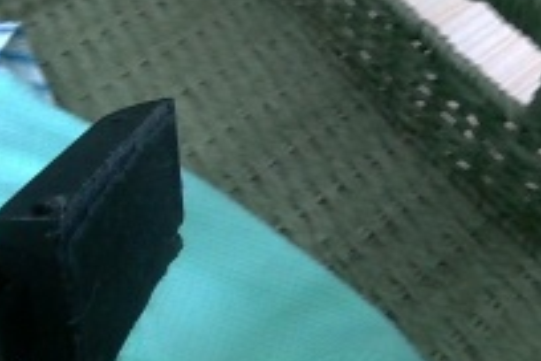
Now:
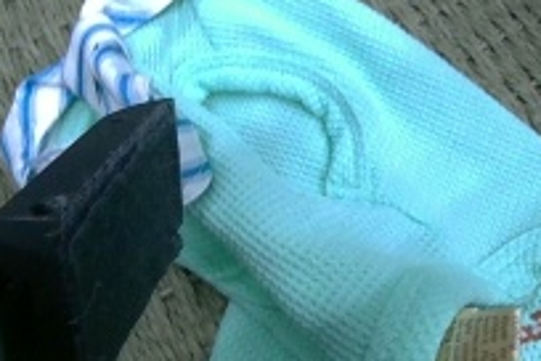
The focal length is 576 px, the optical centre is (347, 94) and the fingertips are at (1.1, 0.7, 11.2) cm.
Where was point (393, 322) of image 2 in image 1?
out of view
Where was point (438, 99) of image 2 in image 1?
[210, 235]
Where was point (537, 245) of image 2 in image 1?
out of view
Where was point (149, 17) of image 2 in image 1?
out of view
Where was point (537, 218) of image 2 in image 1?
[308, 353]
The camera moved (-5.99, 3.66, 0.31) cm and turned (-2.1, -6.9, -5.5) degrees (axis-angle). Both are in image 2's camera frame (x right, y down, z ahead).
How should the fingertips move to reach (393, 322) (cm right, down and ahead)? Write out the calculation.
Same point in image 1: out of view, so can't triangulate
Estimated depth ≈ 14.1 cm
Right of the camera = (x - centre x) · depth / focal length = (393 - 347) · 14.1 / 576 = 1.1 cm
Down from the camera = (y - centre y) · depth / focal length = (322 - 94) · 14.1 / 576 = 5.6 cm
From the fingertips = (right, down, depth) - fingertips = (1.1, 5.6, 14.1) - (1.1, 0.7, 11.2) = (0.0, 4.9, 2.9) cm
Between the fingers? no
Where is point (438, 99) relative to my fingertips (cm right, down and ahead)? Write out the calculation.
Same point in image 1: (210, 235)
Lens distortion: small
Without the rotation = (210, 235) rotated by (2.1, 6.9, 5.5) degrees = (271, 200)
Shift in x = 271 - 438 = -167 px
Pixels from centre = 271 - 347 = -76 px
Depth = (focal length · move right - pixels from centre · move ahead) / shift = (576 · (-5.99) - (-76) · 0.31) / (-167) = (-3450.24 - (-23.56)) / (-167) = -3426.68 / (-167) = 20.5 cm
Right of the camera = (x - centre x) · depth / focal length = (438 - 347) · 20.5 / 576 = 3.2 cm
Down from the camera = (y - centre y) · depth / focal length = (99 - 94) · 20.5 / 576 = 0.2 cm
From the fingertips = (right, down, depth) - fingertips = (3.2, 0.2, 20.5) - (1.1, 0.7, 11.2) = (2.1, -0.5, 9.3) cm
Between the fingers? no
